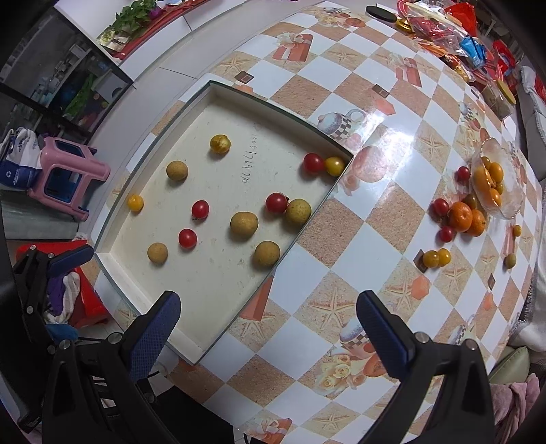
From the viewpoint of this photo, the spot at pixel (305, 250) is 224mm away.
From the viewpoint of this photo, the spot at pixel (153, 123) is 920mm away.
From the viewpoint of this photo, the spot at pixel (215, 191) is 235mm away.
